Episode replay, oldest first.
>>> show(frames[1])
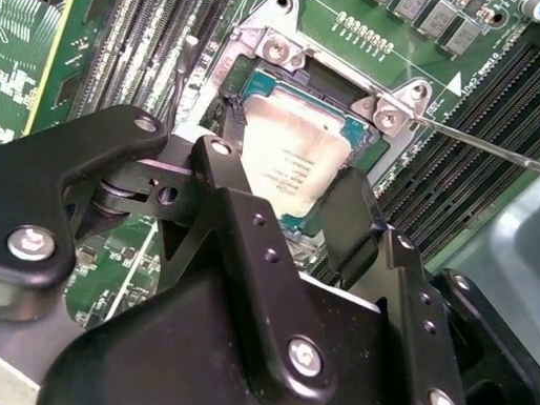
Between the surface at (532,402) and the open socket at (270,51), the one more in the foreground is the surface at (532,402).
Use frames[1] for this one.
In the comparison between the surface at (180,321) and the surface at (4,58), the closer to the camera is the surface at (180,321).
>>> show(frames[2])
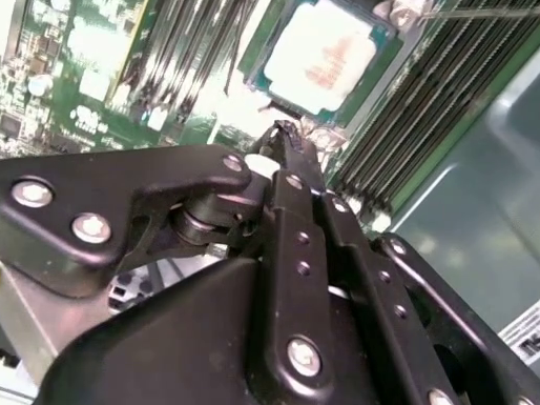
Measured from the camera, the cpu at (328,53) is 0.196 meters away.
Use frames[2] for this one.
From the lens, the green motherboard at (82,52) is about 0.205 meters away.
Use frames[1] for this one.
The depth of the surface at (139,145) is 0.100 meters.
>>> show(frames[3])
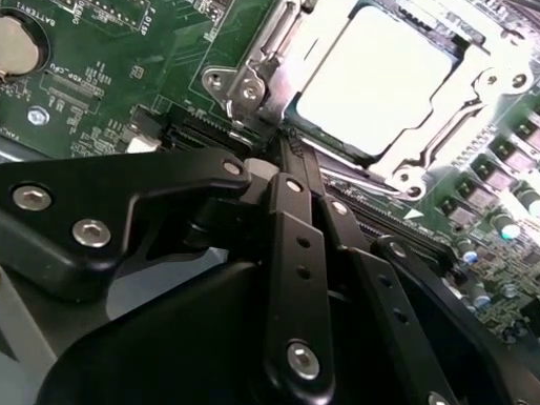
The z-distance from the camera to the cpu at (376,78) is 0.142 meters.
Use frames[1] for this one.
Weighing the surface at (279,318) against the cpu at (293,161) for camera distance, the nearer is the surface at (279,318).
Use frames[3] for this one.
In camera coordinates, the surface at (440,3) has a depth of 0.134 meters.
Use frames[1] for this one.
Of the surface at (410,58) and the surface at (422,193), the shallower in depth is the surface at (410,58).
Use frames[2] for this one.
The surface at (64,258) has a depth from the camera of 0.066 meters.
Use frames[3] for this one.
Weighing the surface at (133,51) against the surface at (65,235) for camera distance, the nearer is the surface at (65,235).
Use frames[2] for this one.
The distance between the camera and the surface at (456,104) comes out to 0.216 meters.
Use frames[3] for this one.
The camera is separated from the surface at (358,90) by 0.144 meters.
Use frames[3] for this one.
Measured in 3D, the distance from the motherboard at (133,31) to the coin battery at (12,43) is 0.041 meters.
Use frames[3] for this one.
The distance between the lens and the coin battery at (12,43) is 0.134 meters.
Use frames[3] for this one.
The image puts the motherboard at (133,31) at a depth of 0.139 meters.
